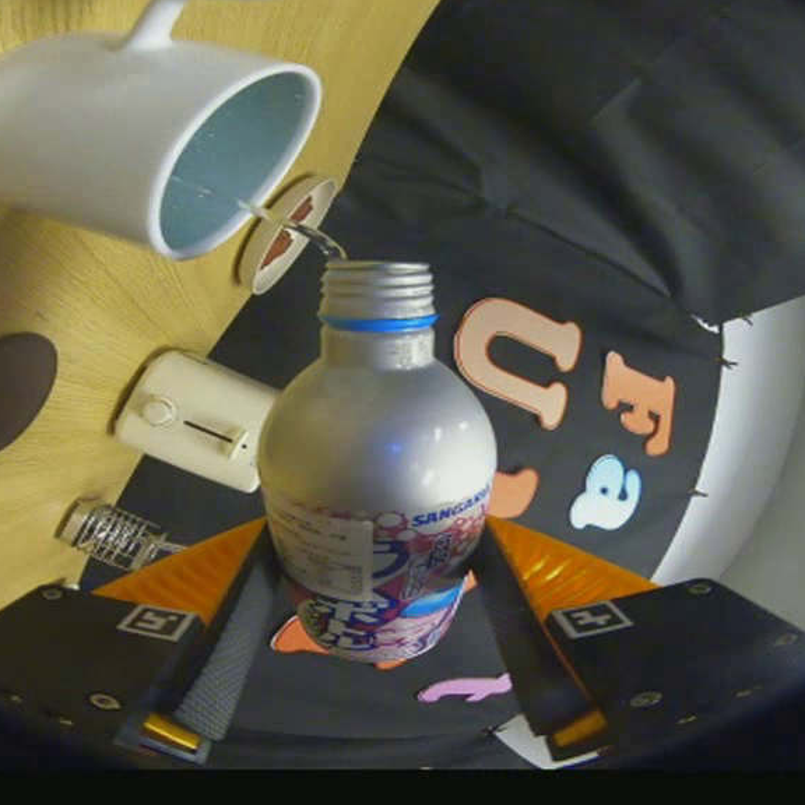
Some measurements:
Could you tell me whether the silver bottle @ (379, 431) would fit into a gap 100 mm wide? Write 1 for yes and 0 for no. 1
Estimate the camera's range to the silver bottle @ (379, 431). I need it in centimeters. 10.0 cm.
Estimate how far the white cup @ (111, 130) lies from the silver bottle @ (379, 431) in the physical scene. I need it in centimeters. 9.3 cm.
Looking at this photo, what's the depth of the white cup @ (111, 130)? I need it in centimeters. 6.8 cm.
